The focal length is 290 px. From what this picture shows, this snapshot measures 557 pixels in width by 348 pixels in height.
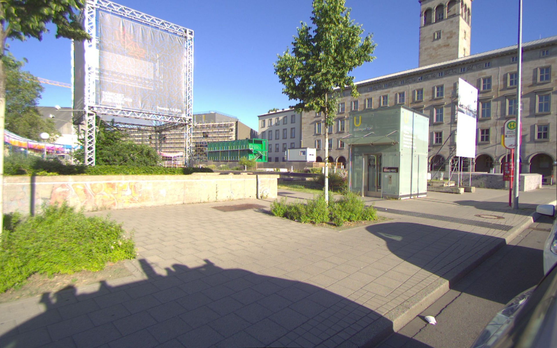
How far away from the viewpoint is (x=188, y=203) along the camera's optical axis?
932 centimetres

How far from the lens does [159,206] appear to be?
28.5 feet

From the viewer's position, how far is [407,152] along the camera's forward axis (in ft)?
44.7

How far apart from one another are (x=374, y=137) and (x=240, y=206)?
777 centimetres

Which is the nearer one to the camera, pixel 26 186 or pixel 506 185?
pixel 26 186

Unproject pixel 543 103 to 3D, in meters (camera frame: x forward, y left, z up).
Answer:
(47.16, -43.98, 10.57)

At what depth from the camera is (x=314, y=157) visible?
210ft

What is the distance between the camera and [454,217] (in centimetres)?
838

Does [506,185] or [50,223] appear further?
[506,185]

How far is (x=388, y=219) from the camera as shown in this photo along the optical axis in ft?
26.7

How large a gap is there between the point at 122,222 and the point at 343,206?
535cm

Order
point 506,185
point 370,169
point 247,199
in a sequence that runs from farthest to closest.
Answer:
point 506,185 > point 370,169 > point 247,199

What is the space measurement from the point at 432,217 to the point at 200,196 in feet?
23.8

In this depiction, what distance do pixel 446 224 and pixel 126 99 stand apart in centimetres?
1445

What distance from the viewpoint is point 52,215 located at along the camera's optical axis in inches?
185

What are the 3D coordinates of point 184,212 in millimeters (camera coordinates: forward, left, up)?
(7788, 2452, -1088)

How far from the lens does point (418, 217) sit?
8338mm

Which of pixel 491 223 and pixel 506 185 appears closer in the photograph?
pixel 491 223

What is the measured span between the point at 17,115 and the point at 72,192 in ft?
227

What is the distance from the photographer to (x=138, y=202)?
8525 millimetres

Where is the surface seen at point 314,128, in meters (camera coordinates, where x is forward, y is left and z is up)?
(75.47, -10.28, 10.56)

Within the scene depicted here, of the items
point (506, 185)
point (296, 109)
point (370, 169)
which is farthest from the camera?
point (506, 185)

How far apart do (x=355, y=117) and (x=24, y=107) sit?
6754 cm
